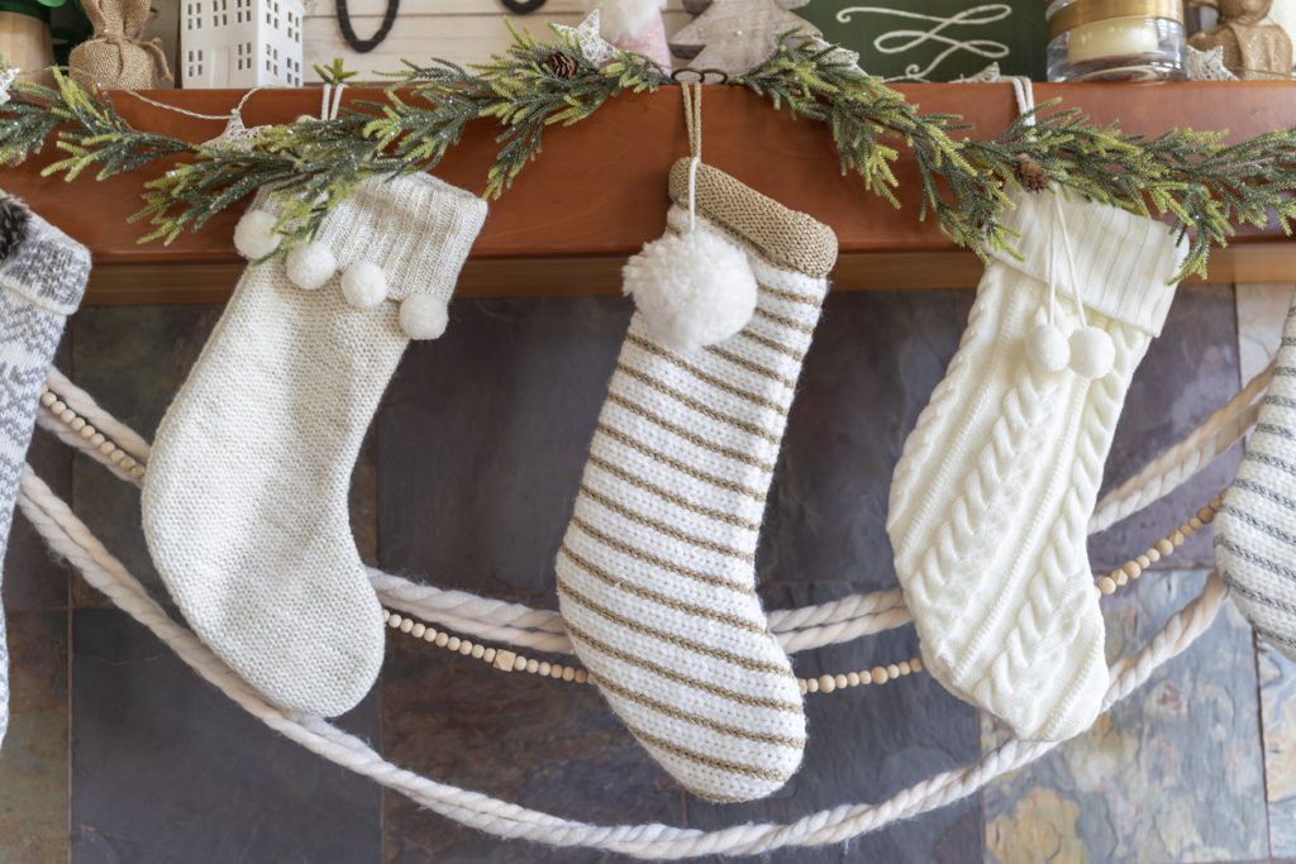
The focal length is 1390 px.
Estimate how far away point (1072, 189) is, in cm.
112.3
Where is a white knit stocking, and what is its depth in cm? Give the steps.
Location: (697, 519)
Endpoints: (671, 772), (734, 181)
Span in pixels = √((734 − 671)² + (772 − 181)²) = 594 px
Actual span ≈ 47.2 cm
Depth = focal length × actual span ÷ span in pixels = 1390 × 47.2 ÷ 594 = 110.5 cm
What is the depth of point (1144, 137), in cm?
112.4
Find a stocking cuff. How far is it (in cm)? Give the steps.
Location: (400, 230)
Endpoints: (253, 205), (473, 238)
Span in pixels = √((473 − 253)² + (238 − 205)²) = 222 px
Actual span ≈ 17.9 cm
Depth = focal length × actual span ÷ span in pixels = 1390 × 17.9 ÷ 222 = 112.1 cm
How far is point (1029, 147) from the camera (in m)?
1.101
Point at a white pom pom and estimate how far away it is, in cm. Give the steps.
Location: (692, 289)
Endpoints: (623, 270), (754, 306)
Span in pixels = √((754 − 623)² + (306 − 270)²) = 136 px
Actual span ≈ 10.5 cm
Depth = focal length × actual span ÷ span in pixels = 1390 × 10.5 ÷ 136 = 107.3 cm
